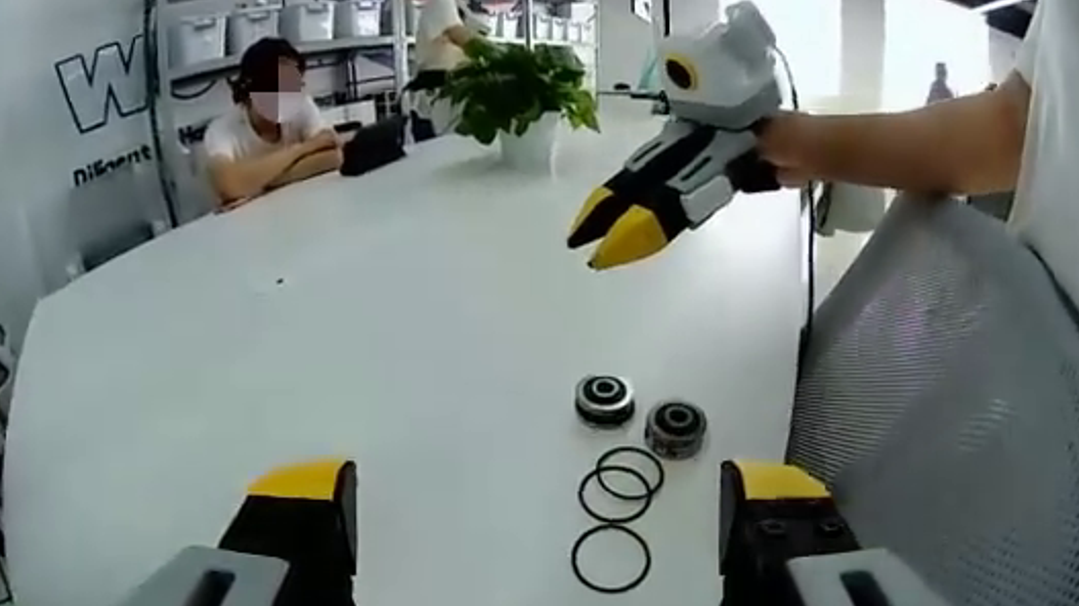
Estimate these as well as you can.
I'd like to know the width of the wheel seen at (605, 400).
42 millimetres.
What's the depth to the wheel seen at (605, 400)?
294 millimetres.
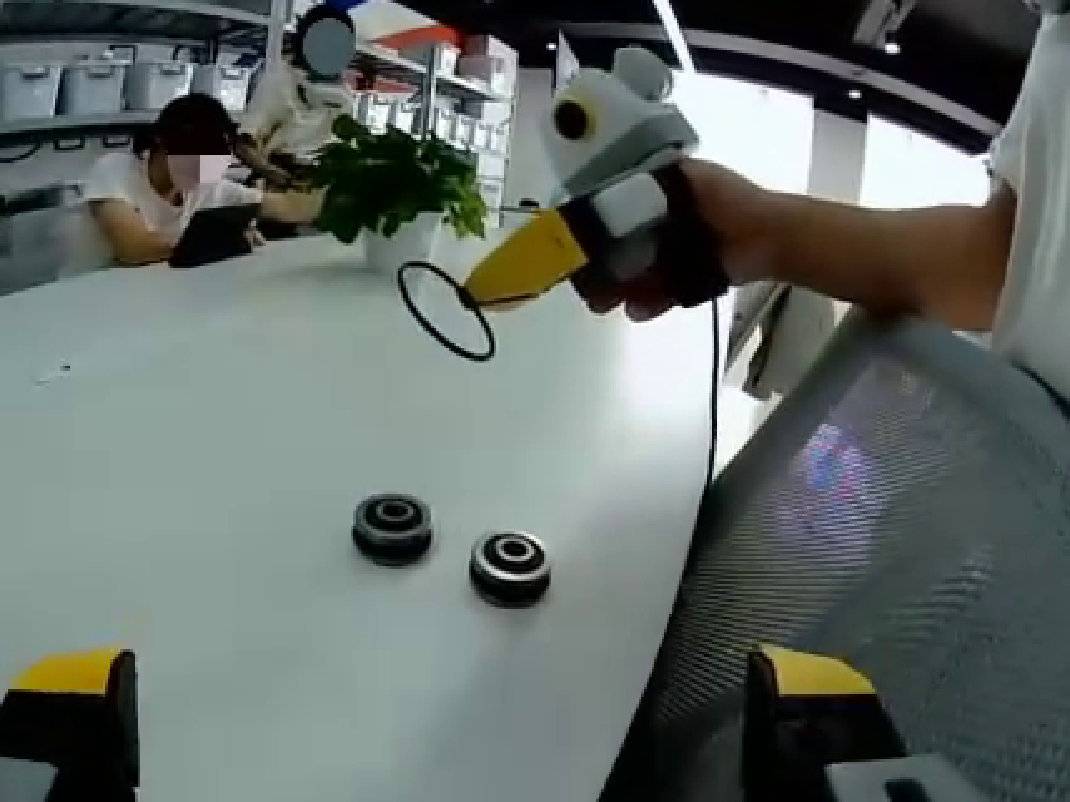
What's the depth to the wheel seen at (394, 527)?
273 millimetres.
